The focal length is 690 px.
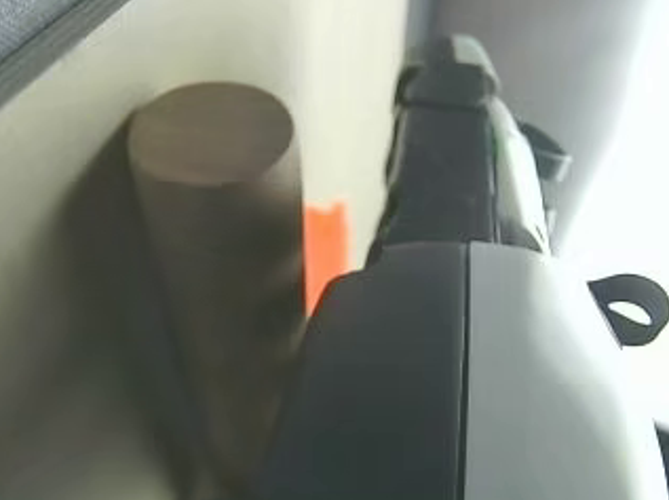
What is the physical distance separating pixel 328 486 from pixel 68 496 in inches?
3.06

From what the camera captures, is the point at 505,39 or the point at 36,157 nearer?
the point at 36,157

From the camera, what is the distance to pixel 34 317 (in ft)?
0.32

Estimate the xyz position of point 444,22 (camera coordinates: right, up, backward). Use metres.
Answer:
(0.055, 0.115, -0.355)

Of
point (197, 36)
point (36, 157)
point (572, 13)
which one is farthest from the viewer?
point (572, 13)

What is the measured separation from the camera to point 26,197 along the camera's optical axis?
0.297 feet

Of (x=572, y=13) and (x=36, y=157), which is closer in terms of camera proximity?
(x=36, y=157)

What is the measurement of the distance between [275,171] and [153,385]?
0.210 feet

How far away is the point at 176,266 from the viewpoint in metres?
0.10

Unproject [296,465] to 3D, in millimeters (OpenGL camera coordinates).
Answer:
(-3, -20, -61)

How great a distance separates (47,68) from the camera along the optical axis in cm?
8.9

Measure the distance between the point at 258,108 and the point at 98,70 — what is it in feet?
0.07

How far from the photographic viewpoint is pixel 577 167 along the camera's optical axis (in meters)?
0.38

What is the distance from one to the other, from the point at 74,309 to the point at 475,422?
70 millimetres

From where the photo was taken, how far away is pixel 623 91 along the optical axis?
348 mm

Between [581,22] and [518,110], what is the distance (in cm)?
5.6

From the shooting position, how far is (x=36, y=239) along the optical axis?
0.309 feet

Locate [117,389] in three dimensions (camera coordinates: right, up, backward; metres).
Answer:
(-0.040, -0.026, -0.124)

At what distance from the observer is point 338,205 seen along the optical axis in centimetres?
23.2

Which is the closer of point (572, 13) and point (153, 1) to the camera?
point (153, 1)

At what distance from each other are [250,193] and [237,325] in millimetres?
26

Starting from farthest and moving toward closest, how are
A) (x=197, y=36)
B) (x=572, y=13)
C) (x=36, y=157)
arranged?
(x=572, y=13) → (x=197, y=36) → (x=36, y=157)

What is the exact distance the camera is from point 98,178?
10.4 cm
